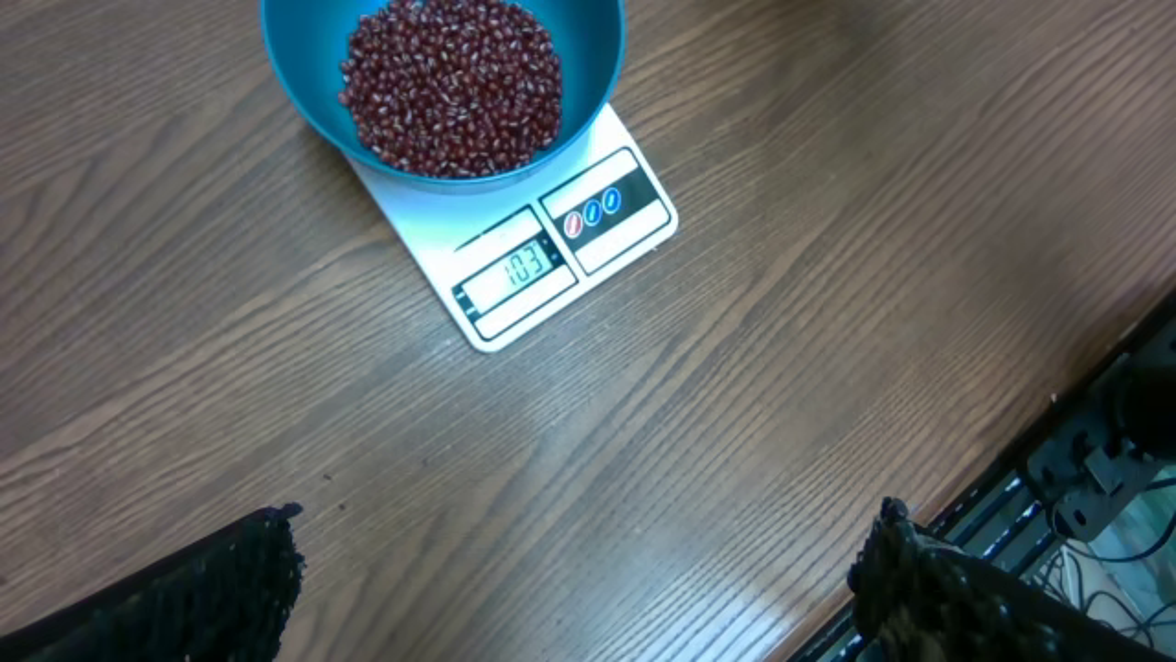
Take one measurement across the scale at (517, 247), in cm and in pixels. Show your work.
Real size: about 15.2 cm
Opposite edges: (418, 262), (623, 126)
Size in the image = sqrt((623 - 418)^2 + (262 - 126)^2) = 246 px
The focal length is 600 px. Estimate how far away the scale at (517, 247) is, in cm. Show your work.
Depth = focal length * real size / size in the image = 600 * 15.2 / 246 = 37.1 cm
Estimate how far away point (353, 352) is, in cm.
35.0
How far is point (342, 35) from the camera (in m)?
0.322
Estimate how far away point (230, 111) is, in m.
0.356
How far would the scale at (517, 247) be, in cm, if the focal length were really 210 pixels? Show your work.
Depth = focal length * real size / size in the image = 210 * 15.2 / 246 = 13.0 cm
